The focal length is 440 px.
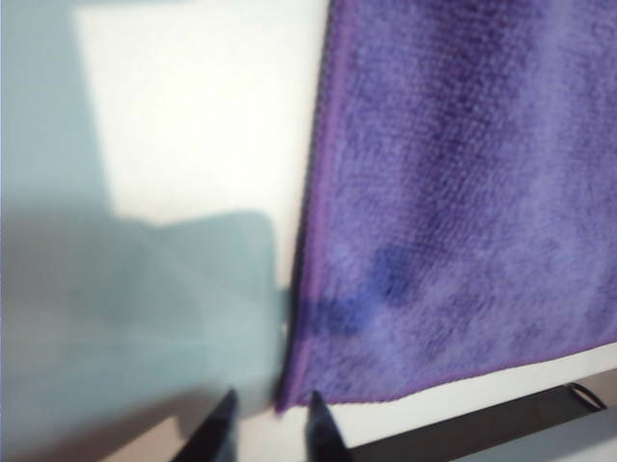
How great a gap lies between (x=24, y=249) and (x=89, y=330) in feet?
0.071

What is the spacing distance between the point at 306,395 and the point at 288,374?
0.035ft

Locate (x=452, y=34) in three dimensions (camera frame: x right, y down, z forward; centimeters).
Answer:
(3.0, -4.3, 9.6)

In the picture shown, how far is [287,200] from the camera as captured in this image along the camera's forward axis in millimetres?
99

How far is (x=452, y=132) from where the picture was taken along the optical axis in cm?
10.5

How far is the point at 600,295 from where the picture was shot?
167 mm

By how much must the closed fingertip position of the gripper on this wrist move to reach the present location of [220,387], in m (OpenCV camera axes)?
(-0.015, 0.002, 0.017)

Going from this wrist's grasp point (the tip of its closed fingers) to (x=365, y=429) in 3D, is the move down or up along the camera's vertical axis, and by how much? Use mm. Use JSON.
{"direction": "down", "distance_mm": 29}

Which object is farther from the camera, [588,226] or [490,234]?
[588,226]

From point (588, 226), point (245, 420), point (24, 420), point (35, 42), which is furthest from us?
point (588, 226)

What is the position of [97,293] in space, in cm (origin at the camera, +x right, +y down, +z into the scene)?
(-4.5, 1.3, 9.0)

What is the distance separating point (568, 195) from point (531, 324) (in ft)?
0.160

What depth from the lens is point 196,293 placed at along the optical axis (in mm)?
99

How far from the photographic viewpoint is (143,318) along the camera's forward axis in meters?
0.096

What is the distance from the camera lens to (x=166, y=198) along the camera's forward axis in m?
0.088

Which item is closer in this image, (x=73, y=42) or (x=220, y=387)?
(x=73, y=42)

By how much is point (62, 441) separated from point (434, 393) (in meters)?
0.115

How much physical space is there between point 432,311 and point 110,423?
90mm

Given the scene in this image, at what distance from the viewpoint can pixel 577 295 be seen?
0.160 m

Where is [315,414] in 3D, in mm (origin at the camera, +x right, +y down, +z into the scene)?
(0, 36, 88)

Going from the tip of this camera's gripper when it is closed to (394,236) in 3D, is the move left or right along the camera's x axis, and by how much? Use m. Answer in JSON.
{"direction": "right", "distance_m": 0.030}

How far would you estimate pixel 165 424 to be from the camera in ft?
0.361

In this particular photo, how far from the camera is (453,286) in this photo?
12.9cm

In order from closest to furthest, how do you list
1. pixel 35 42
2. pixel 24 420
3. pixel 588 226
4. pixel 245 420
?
pixel 35 42
pixel 24 420
pixel 245 420
pixel 588 226

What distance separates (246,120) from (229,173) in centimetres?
1.1

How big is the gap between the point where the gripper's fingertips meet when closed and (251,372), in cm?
2.1

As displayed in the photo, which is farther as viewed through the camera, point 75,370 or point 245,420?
point 245,420
